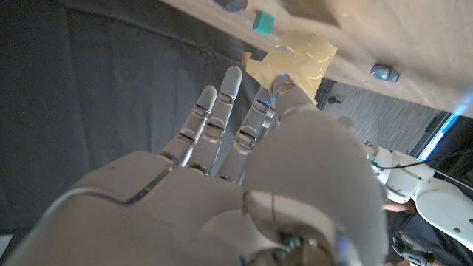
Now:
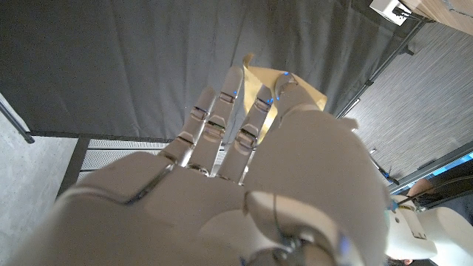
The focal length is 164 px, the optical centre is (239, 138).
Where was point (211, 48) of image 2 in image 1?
[174, 117]
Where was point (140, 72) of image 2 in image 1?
[103, 147]
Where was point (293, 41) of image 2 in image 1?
[244, 104]
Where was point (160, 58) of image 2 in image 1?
[125, 131]
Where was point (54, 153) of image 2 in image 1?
out of view
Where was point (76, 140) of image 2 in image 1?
out of view
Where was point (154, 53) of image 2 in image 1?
[119, 128]
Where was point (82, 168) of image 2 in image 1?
out of view
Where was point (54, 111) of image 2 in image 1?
out of view
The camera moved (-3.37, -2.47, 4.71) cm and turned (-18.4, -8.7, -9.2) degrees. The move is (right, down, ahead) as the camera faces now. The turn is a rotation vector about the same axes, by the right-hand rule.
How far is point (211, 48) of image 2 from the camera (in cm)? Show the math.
In image 1: (174, 117)
Lens distortion: small, but non-square pixels can throw off triangulation
Estimated depth: about 60.7 cm
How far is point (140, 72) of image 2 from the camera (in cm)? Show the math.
In image 1: (103, 147)
Lens distortion: small, but non-square pixels can throw off triangulation
Estimated depth: about 61.1 cm
